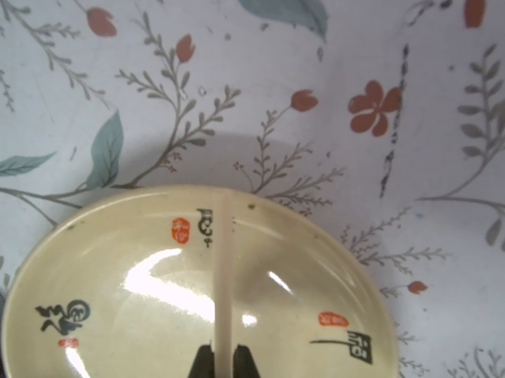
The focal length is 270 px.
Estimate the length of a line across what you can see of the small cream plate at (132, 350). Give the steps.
Real span: about 14.2 cm
Opposite edges: (2, 321), (391, 321)
Apparent span = 391 - 2 = 389 px
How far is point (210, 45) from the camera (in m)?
0.089
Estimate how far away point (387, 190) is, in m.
0.100
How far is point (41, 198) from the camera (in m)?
0.107
